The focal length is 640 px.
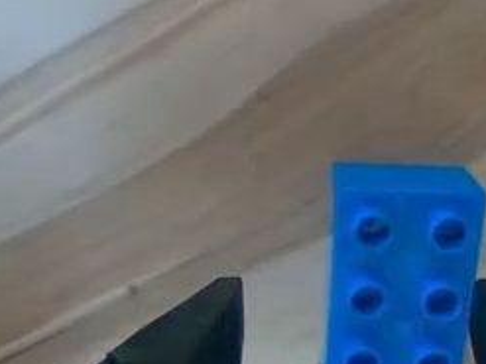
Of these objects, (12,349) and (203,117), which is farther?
(12,349)

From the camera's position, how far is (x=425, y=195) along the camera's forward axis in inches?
4.79

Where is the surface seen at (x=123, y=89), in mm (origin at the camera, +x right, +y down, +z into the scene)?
(-26, -21, 147)

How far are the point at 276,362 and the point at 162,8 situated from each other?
9.2 cm

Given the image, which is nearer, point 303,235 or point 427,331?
point 427,331

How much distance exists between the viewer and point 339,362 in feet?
0.43

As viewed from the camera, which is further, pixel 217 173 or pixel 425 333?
pixel 217 173

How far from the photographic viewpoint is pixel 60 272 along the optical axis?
16.2 centimetres

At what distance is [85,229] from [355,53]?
7.6cm

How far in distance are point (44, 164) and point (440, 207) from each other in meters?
0.09

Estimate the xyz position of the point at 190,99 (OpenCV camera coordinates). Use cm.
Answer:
(-1.1, -1.8, 14.6)

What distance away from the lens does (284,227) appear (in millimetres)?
153

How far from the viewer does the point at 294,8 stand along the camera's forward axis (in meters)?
0.14

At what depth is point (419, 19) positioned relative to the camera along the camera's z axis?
13.6cm

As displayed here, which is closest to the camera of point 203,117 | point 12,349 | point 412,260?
point 412,260

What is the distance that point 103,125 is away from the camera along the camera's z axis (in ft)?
0.49

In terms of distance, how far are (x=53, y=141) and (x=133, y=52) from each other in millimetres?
28

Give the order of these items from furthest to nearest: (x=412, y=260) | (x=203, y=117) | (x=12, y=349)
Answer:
(x=12, y=349)
(x=203, y=117)
(x=412, y=260)

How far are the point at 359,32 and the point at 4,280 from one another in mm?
105

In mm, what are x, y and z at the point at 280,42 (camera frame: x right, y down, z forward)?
(8, -30, 140)

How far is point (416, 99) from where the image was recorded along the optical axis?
0.14 meters

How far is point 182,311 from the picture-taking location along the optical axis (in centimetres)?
9.2
